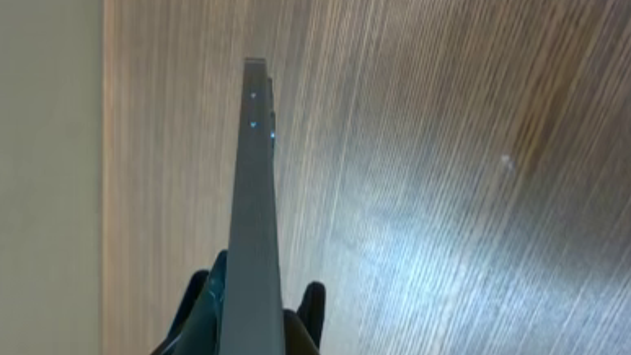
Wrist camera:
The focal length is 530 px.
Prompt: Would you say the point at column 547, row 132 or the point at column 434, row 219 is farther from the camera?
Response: point at column 434, row 219

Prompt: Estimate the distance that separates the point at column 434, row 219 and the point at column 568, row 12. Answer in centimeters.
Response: 13.8

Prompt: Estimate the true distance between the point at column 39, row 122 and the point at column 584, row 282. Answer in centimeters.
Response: 45.0

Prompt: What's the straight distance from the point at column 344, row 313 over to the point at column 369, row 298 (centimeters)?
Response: 2.9

